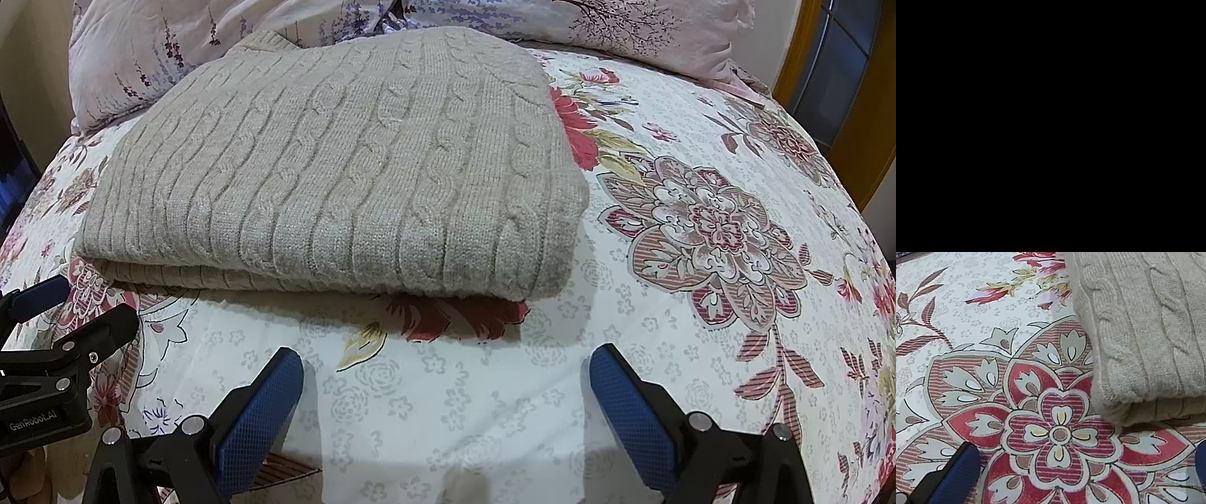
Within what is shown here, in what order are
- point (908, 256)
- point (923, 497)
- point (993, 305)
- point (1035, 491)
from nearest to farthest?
point (923, 497) → point (1035, 491) → point (993, 305) → point (908, 256)

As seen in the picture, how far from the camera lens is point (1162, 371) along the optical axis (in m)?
0.09

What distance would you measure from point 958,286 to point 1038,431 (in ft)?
0.51

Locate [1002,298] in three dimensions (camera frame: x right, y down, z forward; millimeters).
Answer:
(-37, -60, 186)

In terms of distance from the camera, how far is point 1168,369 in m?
0.09

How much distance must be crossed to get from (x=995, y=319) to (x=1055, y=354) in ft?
0.18

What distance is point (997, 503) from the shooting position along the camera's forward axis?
102 mm

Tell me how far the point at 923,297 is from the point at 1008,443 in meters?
0.17

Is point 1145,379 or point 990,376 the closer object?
point 1145,379

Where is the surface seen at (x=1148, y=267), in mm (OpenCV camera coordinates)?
(43, -50, 103)

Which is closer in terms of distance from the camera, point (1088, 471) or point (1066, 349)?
point (1088, 471)

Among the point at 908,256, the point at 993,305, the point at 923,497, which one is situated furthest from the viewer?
the point at 908,256

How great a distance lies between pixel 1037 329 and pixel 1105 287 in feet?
0.21

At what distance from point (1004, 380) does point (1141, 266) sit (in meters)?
0.09

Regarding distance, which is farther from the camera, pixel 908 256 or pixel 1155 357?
pixel 908 256

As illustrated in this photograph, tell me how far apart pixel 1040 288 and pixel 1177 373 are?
0.13m

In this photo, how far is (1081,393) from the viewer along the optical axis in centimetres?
12.7

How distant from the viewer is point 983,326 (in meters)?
0.17

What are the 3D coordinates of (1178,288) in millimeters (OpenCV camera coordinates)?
(53, -38, 95)

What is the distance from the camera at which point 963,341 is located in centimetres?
16.3

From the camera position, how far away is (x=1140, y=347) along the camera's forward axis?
0.09 m

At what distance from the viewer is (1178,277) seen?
9.7 cm

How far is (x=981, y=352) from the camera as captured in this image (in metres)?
0.15
